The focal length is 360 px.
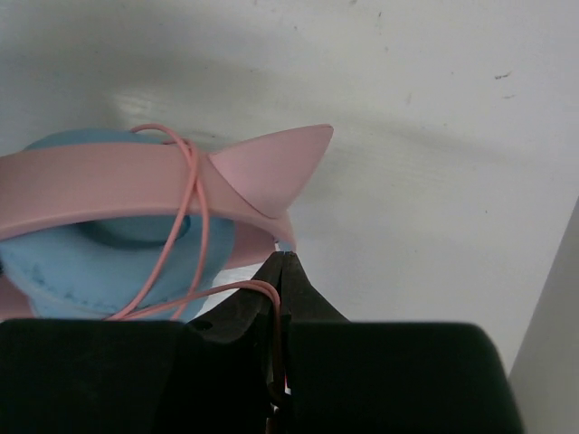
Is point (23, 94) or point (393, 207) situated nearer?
point (23, 94)

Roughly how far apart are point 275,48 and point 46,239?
0.555 feet

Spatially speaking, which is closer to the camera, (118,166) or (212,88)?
(118,166)

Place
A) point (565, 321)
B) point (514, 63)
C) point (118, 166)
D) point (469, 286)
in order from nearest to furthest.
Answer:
point (118, 166) < point (514, 63) < point (469, 286) < point (565, 321)

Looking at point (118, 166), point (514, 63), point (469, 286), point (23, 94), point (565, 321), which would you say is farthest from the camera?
point (565, 321)

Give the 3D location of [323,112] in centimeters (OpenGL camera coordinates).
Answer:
(1.7, 6.9, -23.9)

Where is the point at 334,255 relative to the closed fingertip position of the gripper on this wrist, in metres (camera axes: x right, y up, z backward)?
(0.034, -0.012, -0.120)

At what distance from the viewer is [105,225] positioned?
0.13 metres

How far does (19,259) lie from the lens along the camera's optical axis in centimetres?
11.2

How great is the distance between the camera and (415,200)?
275 mm

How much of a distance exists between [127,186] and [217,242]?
0.140 feet

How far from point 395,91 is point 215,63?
0.12 metres

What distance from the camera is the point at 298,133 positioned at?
14.2 centimetres

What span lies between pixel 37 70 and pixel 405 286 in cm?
28.8

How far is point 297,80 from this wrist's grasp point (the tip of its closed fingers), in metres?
0.13

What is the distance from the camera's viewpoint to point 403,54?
24.3 cm

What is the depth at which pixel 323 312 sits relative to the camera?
0.08 meters

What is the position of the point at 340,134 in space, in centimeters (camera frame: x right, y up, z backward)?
(3.0, 5.6, -24.6)

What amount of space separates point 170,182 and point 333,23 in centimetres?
16.4

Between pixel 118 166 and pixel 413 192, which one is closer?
pixel 118 166

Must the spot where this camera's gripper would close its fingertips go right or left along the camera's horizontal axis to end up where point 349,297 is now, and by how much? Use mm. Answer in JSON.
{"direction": "right", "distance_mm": 47}

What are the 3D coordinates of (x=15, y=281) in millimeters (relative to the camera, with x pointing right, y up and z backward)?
(-94, -22, -117)

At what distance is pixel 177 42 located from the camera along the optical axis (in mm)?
206

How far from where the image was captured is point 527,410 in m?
0.38

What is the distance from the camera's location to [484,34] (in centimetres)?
25.5

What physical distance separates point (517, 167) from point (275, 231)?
0.24 m

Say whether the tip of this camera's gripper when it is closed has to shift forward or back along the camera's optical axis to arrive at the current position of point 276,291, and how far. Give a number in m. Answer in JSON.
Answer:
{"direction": "back", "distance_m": 0.049}
